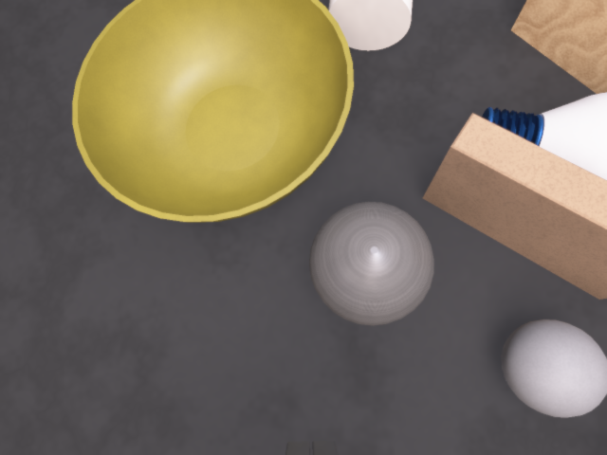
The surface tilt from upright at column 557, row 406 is 38°.
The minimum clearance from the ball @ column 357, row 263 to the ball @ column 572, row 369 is 4.4 centimeters.
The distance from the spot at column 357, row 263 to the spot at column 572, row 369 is 9.9 centimeters.
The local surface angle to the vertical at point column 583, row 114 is 56°.
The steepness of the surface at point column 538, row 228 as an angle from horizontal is 90°.
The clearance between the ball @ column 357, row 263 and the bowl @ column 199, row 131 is 2.2 centimeters.
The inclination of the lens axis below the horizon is 74°.
